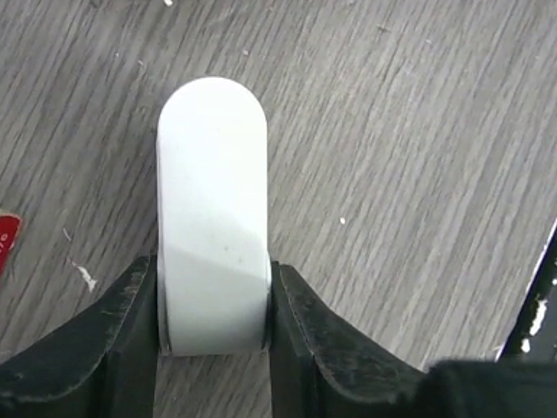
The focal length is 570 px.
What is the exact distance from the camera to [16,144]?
0.146 metres

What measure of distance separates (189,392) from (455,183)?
0.111 m

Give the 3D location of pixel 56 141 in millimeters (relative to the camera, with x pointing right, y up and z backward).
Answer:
(-60, 18, -148)

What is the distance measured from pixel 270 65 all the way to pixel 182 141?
0.188ft

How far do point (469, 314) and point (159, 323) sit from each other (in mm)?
101

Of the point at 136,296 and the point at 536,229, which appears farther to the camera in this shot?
the point at 536,229

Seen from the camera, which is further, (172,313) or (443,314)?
(443,314)

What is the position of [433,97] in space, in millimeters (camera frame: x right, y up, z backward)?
(44, 32, -165)

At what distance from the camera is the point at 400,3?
0.164 metres

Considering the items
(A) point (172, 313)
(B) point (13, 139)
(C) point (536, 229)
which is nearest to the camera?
(A) point (172, 313)

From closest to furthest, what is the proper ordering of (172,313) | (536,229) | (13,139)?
(172,313), (13,139), (536,229)

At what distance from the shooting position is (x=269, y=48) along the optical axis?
0.158m

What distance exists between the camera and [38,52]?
147 millimetres

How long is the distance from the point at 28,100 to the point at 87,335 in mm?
87

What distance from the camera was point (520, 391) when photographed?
0.036 meters

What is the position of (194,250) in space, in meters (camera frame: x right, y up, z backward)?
(-0.017, -0.008, -0.114)

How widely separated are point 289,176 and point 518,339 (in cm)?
8.1

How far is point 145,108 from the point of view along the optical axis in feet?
0.498

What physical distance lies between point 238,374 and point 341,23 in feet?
0.378

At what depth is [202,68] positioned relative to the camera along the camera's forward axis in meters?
0.155

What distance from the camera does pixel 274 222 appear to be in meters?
0.157

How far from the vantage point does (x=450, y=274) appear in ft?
0.542

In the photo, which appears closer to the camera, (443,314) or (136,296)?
(136,296)
